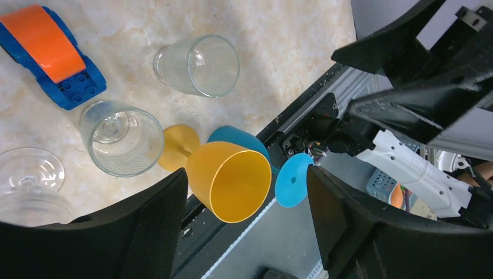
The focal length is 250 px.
gripper tip distance to the blue-and-orange toy at (38, 42) - 0.211 m
